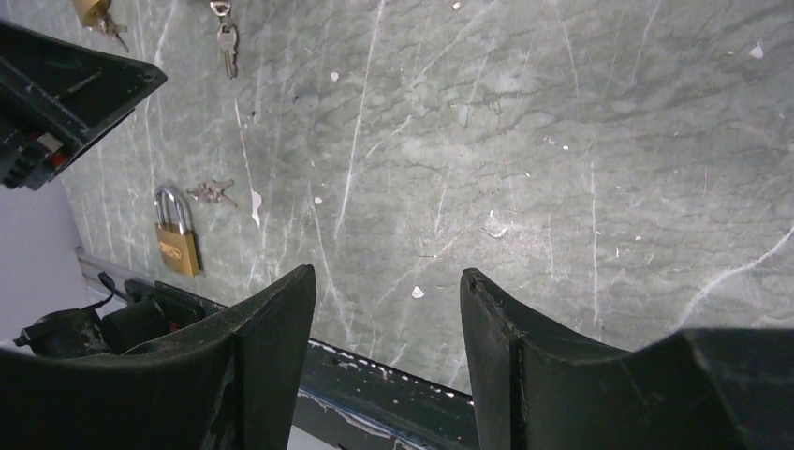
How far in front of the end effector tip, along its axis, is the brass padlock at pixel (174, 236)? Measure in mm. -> Roughly 195 mm
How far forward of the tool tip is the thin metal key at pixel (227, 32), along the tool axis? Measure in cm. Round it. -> Roughly 25 cm
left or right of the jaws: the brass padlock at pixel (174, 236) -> Left
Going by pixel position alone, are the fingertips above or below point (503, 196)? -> Below
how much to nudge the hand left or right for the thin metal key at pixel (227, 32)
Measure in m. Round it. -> Left by 0.14 m
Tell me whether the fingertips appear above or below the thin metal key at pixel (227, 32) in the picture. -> Below
